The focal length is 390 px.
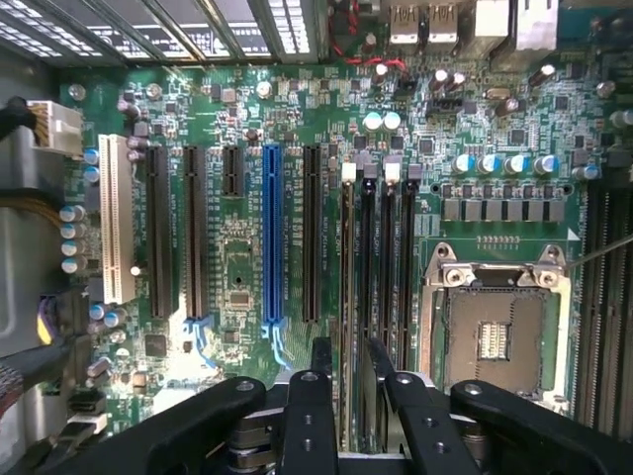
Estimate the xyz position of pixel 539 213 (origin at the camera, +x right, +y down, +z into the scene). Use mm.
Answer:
(111, -14, 192)

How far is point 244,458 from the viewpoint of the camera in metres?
0.098

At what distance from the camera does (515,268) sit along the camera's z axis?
7.84 inches

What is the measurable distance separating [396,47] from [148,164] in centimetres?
13.4

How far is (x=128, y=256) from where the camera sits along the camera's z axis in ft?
0.662

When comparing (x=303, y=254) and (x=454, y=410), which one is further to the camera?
(x=303, y=254)

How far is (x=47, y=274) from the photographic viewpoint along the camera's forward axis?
0.202m

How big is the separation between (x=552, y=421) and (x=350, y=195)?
13.1cm

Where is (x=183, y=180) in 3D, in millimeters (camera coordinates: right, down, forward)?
(-68, -32, 199)

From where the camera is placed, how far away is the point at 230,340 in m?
0.210

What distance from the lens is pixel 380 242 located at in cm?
20.1

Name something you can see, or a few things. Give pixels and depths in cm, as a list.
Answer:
- ram (349,287): 20.3 cm
- silver CPU socket (495,327): 20.2 cm

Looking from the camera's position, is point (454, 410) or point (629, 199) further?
point (629, 199)

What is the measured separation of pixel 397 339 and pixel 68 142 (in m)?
0.196

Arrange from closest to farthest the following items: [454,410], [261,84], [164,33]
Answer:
[454,410] < [164,33] < [261,84]

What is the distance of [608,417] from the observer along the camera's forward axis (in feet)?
0.668

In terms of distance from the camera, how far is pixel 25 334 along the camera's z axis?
0.192m

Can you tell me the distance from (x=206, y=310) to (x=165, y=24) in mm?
135
